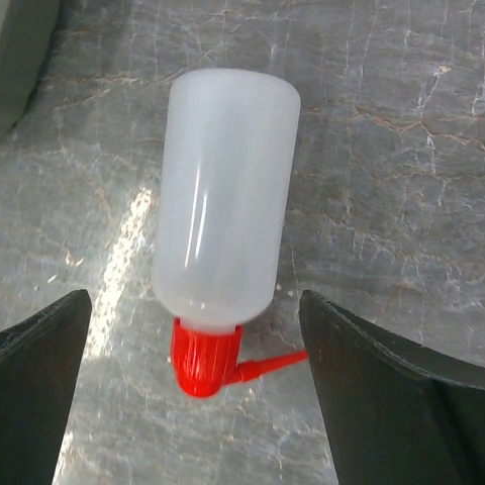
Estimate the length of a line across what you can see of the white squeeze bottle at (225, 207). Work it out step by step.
Actual size ≈ 14.6 cm
Edges: (222, 68), (231, 382)
Size in the image = √((231 - 222)² + (382 - 68)²) = 314 px
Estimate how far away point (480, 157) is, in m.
0.19
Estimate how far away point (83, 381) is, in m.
0.25
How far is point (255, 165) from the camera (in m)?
0.16
